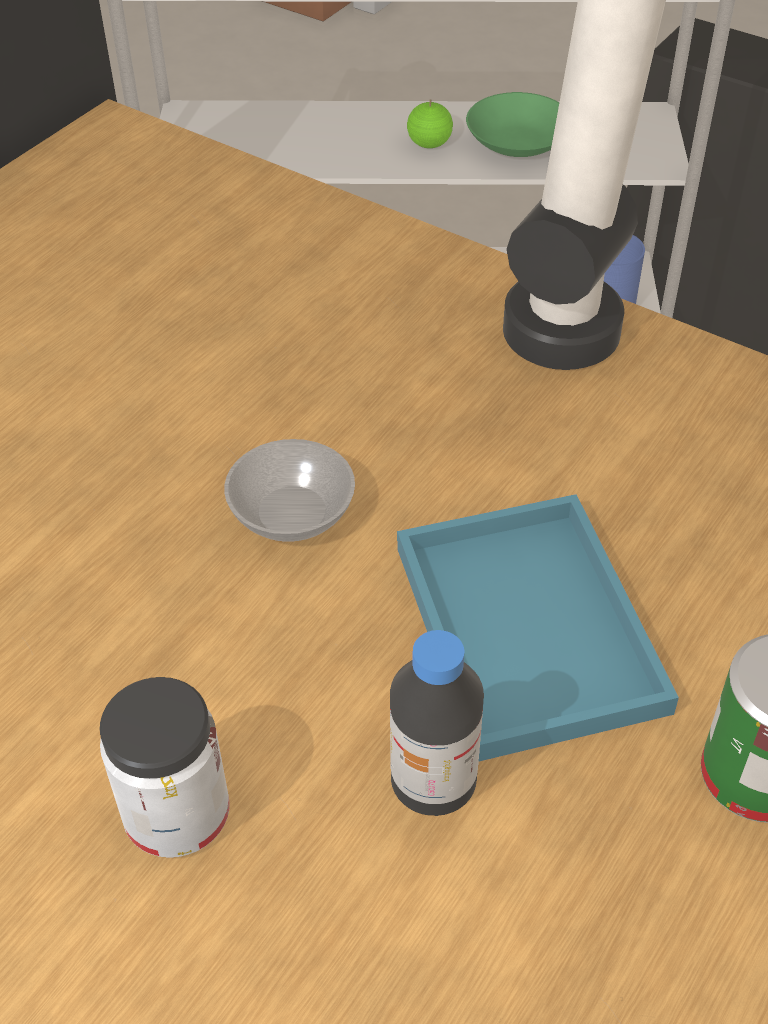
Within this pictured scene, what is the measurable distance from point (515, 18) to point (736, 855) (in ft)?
9.58

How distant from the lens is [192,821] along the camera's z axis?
79.1 centimetres

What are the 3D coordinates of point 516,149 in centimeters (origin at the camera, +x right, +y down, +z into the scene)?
(18.9, -51.7, 185.4)

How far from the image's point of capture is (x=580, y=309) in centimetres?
110.4

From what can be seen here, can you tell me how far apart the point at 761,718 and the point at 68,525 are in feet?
1.77

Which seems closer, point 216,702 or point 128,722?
point 128,722

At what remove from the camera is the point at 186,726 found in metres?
0.76

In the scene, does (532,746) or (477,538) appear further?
(477,538)

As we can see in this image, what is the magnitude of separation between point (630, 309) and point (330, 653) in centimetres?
46.5

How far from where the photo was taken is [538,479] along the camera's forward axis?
1040mm

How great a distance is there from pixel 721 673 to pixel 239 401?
1.502 ft

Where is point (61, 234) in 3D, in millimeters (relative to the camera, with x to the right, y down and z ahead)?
(-315, -271, 1268)

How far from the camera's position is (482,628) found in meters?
0.94

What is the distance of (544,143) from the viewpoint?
192.2 cm

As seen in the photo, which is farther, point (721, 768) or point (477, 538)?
point (477, 538)

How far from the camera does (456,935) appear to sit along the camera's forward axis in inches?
30.92

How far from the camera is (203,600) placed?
0.96 metres
